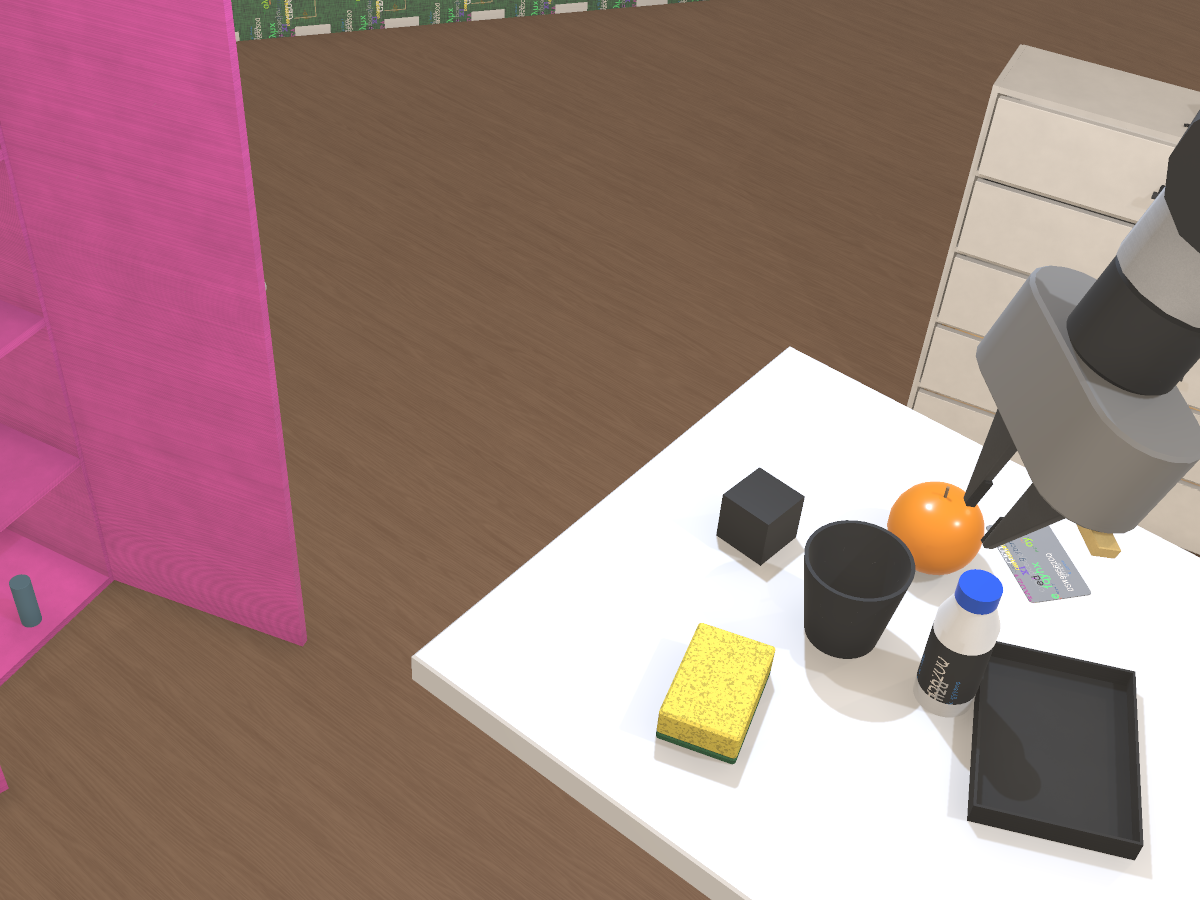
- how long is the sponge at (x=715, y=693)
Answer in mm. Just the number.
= 94
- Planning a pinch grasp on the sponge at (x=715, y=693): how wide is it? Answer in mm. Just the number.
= 61
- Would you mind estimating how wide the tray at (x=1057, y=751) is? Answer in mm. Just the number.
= 119
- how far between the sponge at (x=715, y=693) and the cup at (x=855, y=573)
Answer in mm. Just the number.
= 164
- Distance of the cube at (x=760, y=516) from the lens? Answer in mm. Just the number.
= 1114
